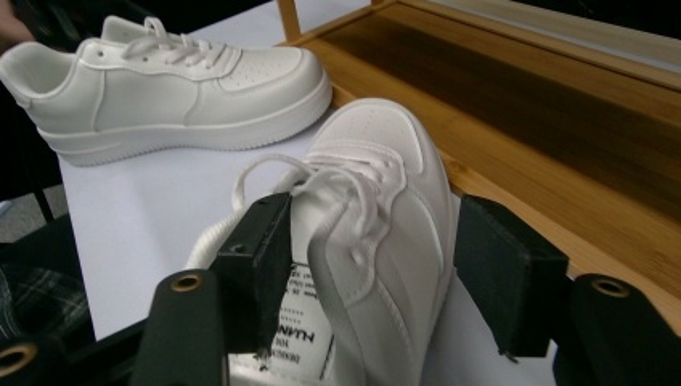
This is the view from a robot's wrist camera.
Does the printed label located at (310,317) or pixel (92,188) sit farther from the camera?

Pixel (92,188).

Which one's further back, pixel (411,246) or pixel (603,74)?

Pixel (603,74).

Is the gap between the camera and pixel (537,20) smaller than 19 cm?

No.

What distance is there between the printed label located at (310,317) and pixel (537,20)?

Roughly 45.2 cm.

Distance of pixel (567,53) from the lens?

Roughly 33.6 cm.

Please compare pixel (395,185) and pixel (659,98) and say which is nearer to the camera.

Pixel (395,185).

